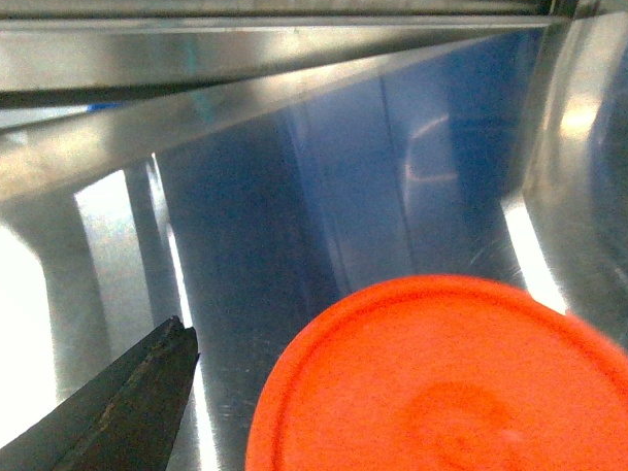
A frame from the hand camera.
Locate the orange cap with one point. (Use 'unknown' if it's out of view.)
(454, 388)
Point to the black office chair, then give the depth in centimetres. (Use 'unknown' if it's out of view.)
unknown
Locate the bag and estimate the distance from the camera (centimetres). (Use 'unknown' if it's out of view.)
unknown
